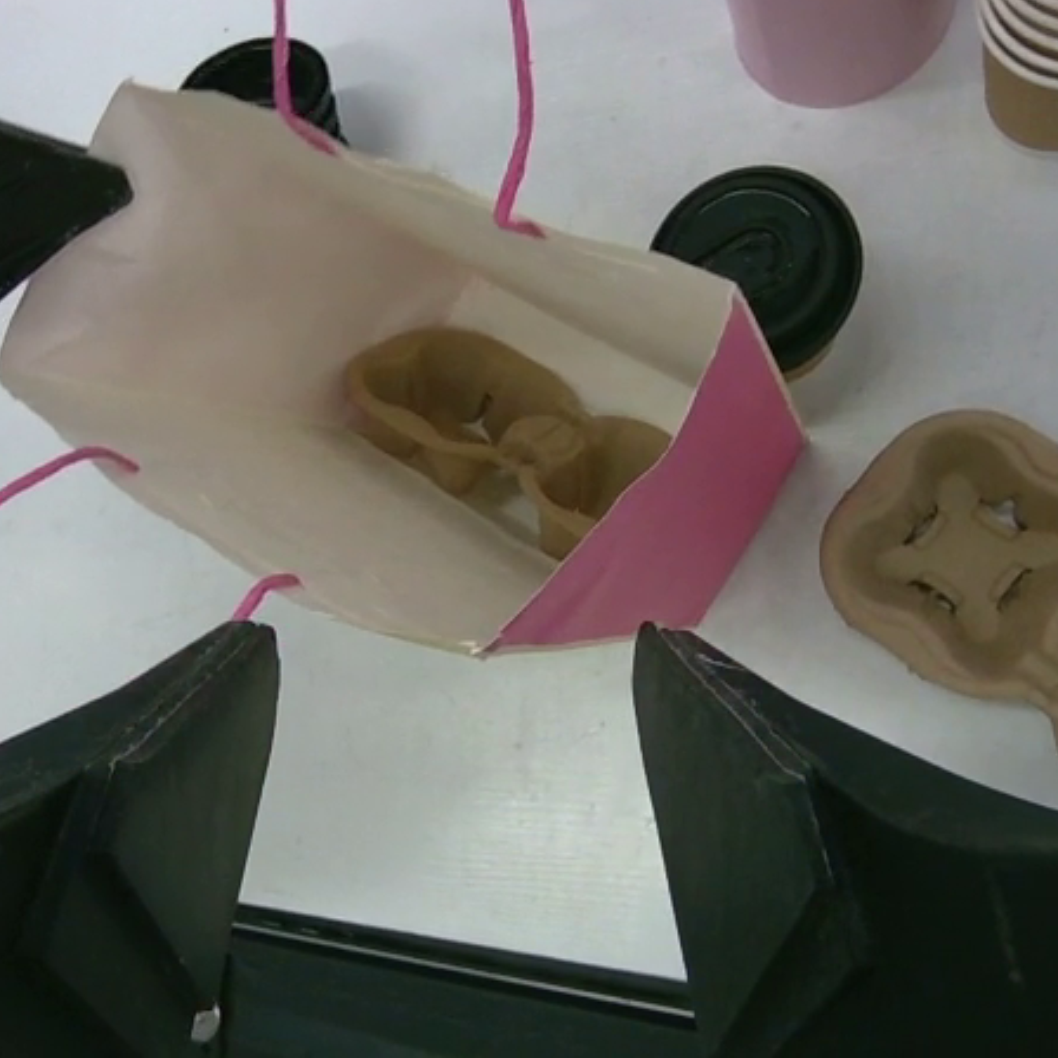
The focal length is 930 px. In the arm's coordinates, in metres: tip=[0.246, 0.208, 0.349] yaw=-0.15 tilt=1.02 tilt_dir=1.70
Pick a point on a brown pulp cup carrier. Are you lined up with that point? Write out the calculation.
Brown pulp cup carrier: pixel (988, 556)
Going straight down, the gripper lands at: (727, 586)
Gap right in the image ≈ 0.112 m
Gap up in the image ≈ 0.013 m
Image right, in the arm's axes = (cos(yaw), sin(yaw)) = (cos(-0.15), sin(-0.15)) = (0.989, -0.149)
Image up, in the arm's axes = (-sin(yaw), cos(yaw)) = (0.149, 0.989)
Move = gap right × image right + gap up × image up = 0.112 × (0.989, -0.149) + 0.013 × (0.149, 0.989) = (0.113, -0.004) m
New position = tip + move = (0.246, 0.208) + (0.113, -0.004) = (0.359, 0.204) m
Distance to move = √(0.113² + (-0.004)²) = 0.113 m
Lined up (within 0.02 m)? 0.113 ≥ 0.02, so no
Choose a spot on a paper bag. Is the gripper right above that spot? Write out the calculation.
Paper bag: pixel (275, 230)
Going straight down, the gripper lands at: (727, 586)
Gap right in the image ≈ -0.147 m
Gap up in the image ≈ 0.140 m
Image right, in the arm's axes = (cos(yaw), sin(yaw)) = (cos(-0.15), sin(-0.15)) = (0.989, -0.149)
Image up, in the arm's axes = (-sin(yaw), cos(yaw)) = (0.149, 0.989)
Move = gap right × image right + gap up × image up = -0.147 × (0.989, -0.149) + 0.140 × (0.149, 0.989) = (-0.125, 0.160) m
New position = tip + move = (0.246, 0.208) + (-0.125, 0.160) = (0.121, 0.368) m
Distance to move = √((-0.125)² + 0.160²) = 0.203 m
Lined up (within 0.02 m)? 0.203 ≥ 0.02, so no
